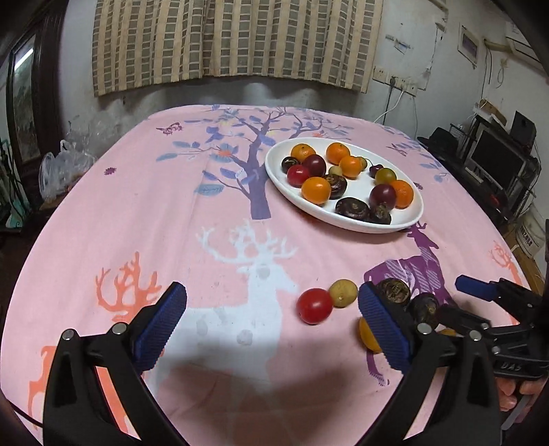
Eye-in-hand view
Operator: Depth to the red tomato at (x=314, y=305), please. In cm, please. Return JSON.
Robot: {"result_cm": 15.6}
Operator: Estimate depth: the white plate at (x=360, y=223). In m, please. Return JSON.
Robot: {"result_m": 0.208}
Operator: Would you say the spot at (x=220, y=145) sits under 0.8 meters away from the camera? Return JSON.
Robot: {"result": true}
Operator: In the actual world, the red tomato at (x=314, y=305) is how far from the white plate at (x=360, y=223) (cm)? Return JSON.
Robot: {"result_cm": 10.3}
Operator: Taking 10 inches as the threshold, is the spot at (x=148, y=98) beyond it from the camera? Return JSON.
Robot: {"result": true}
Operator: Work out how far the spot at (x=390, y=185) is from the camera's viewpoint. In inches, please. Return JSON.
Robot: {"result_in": 10.3}
